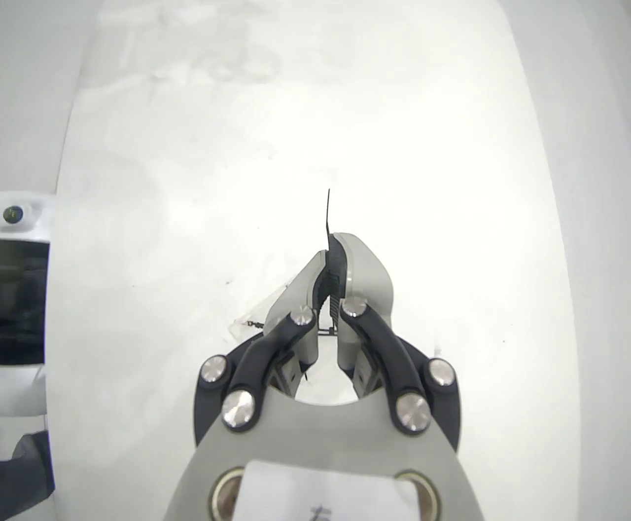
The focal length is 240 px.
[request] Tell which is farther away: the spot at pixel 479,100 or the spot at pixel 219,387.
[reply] The spot at pixel 479,100.
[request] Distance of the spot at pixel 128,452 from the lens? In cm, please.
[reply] 20.3 cm.
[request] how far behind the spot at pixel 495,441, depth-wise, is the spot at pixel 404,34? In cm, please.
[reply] 6.6 cm.
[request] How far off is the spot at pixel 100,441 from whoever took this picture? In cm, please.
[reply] 20.2 cm.
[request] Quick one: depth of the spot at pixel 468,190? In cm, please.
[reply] 26.5 cm.
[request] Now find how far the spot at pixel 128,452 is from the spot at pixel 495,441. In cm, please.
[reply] 36.3 cm.
